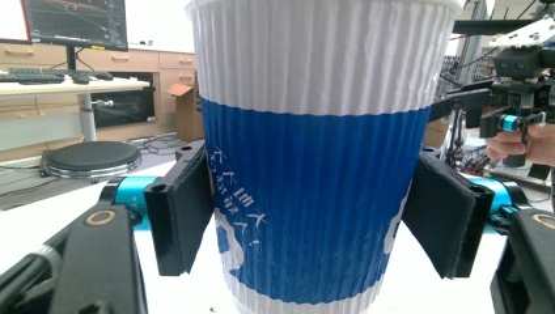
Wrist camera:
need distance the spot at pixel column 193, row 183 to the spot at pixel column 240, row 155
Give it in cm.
About 2.0 centimeters.
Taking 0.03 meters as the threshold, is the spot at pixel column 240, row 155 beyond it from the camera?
yes
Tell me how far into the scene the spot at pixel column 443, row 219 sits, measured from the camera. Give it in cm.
Maybe 7.1 centimeters.
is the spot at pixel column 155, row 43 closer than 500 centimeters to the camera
yes
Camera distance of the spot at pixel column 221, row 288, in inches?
Its depth is about 9.4 inches.
